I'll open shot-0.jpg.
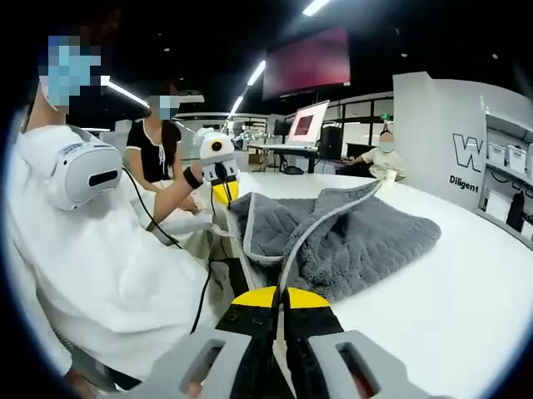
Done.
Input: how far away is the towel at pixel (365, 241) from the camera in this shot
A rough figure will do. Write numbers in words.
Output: One hundred eighty-two millimetres.
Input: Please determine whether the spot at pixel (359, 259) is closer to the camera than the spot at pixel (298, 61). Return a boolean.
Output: True
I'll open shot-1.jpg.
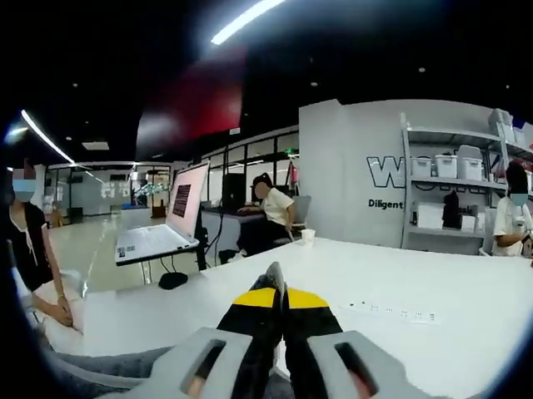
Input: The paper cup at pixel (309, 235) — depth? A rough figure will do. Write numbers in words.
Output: Eight hundred eighty millimetres.
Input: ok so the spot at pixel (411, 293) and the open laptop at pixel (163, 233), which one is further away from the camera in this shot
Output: The open laptop at pixel (163, 233).
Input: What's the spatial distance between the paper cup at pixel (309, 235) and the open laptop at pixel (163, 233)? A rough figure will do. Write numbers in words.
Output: Six hundred seventy-two millimetres.
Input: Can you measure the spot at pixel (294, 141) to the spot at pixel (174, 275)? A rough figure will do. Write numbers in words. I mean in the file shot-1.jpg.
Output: Three thousand seven hundred fifty millimetres.
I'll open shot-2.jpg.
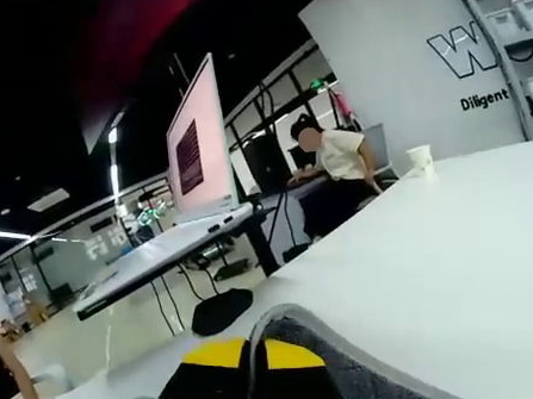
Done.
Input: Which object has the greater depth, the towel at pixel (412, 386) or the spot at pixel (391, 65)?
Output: The spot at pixel (391, 65).
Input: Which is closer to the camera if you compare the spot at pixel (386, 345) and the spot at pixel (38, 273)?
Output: The spot at pixel (386, 345).
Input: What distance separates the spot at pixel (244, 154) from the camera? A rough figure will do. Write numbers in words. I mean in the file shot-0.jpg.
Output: Three thousand nine hundred seventy-four millimetres.
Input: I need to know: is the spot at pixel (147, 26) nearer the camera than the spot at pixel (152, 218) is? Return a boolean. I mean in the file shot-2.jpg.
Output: True
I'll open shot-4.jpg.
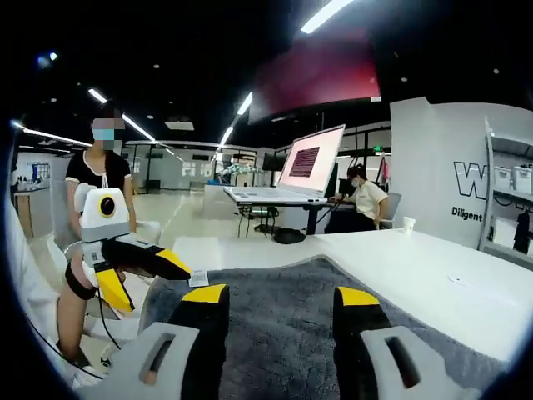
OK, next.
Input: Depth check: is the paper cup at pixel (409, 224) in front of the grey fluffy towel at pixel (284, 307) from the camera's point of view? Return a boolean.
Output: False
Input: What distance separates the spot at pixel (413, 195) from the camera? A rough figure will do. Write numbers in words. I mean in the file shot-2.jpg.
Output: Five hundred twelve millimetres.
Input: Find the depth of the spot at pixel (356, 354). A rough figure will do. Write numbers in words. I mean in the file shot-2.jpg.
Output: One hundred sixty-four millimetres.
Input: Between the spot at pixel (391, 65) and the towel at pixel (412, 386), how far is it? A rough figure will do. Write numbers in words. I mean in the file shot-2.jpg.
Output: Two thousand six hundred ten millimetres.
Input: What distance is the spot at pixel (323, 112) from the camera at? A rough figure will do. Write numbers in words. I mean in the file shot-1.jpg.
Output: Two thousand four hundred ninety millimetres.
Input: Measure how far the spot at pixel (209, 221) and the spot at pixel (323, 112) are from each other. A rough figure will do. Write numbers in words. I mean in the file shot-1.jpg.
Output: Two thousand four hundred ninety-nine millimetres.
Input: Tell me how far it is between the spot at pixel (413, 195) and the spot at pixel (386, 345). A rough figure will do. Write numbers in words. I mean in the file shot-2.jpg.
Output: Four hundred forty-seven millimetres.
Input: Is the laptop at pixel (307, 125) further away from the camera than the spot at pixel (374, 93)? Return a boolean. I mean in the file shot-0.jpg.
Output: False
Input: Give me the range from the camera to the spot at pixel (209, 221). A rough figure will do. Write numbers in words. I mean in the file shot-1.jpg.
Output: Two thousand four hundred seventy millimetres.
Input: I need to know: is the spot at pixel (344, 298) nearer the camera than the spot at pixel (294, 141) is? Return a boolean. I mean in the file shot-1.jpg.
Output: True
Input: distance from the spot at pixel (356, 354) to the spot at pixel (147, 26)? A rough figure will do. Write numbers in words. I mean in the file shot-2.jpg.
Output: Five hundred eight millimetres.
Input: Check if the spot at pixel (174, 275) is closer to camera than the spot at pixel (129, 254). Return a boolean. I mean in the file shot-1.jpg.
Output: False
